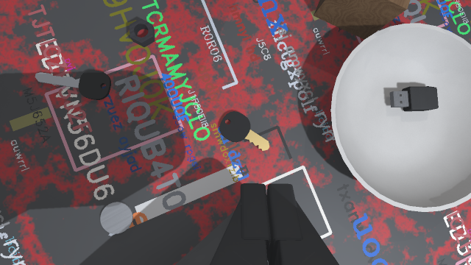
- how far is the key at x=241, y=130 off the gripper centerline, left or right?
- Left: 0.8 cm.
- How far is the key at x=85, y=83 from where the picture was taken?
- Approximately 19.2 cm.
- left or right to line up w/ the bowl at x=397, y=138?
- Right.
- remaining fingertip advance to the key at x=241, y=130?
- Approximately 9.8 cm.
- Estimate how much forward motion is left before the fingertips come level with the nut at x=139, y=26.
- Approximately 14.1 cm.
